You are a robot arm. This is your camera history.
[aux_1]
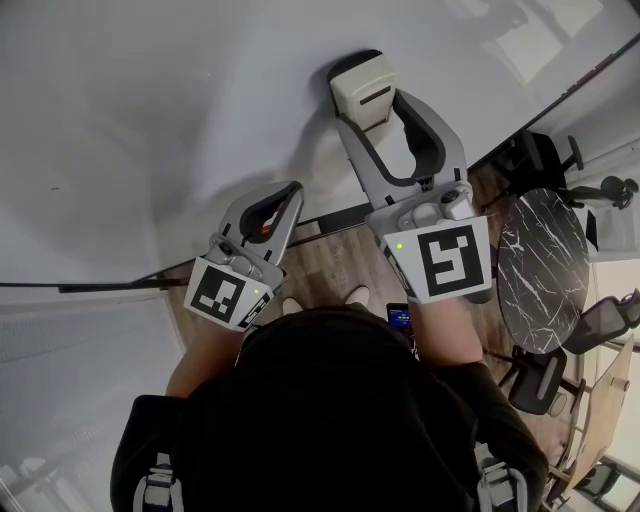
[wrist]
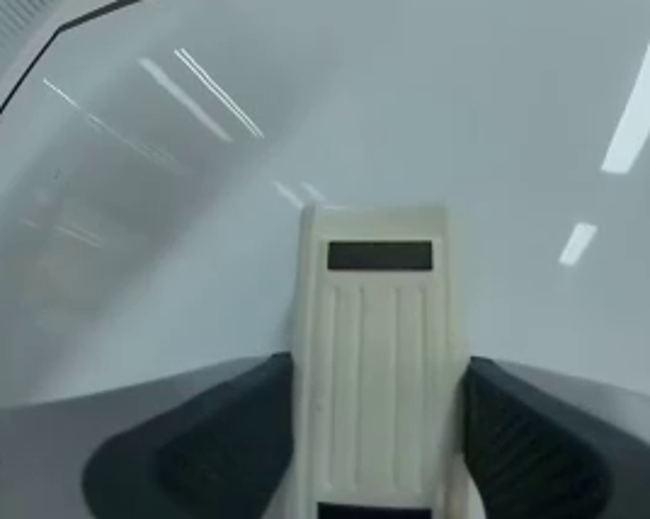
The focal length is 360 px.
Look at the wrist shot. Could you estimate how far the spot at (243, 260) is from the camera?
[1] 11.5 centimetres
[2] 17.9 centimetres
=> 2
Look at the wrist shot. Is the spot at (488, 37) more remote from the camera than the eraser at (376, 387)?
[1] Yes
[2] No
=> 1
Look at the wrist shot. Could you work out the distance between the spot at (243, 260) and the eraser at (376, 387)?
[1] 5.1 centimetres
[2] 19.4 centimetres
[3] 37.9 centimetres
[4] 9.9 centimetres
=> 4
